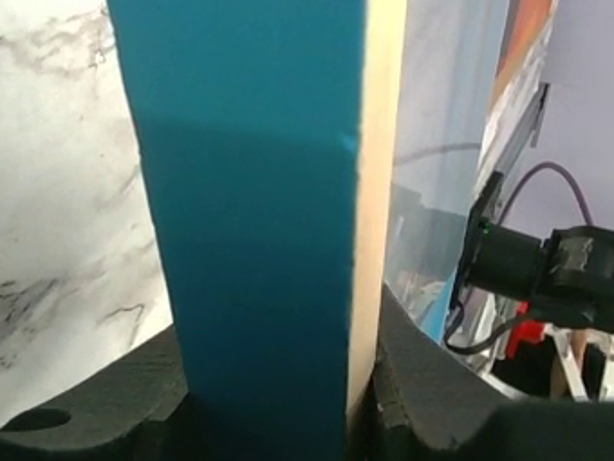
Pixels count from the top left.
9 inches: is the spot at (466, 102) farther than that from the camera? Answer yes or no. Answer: Yes
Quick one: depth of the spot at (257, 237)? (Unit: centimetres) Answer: I'd say 7.0 centimetres.
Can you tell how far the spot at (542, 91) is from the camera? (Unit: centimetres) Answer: 85.1 centimetres.
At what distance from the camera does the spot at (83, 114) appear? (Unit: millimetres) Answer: About 135 millimetres.
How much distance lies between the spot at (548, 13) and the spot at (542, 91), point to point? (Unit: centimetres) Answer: Looks like 21.0 centimetres.
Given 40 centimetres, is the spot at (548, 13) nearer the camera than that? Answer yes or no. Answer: No
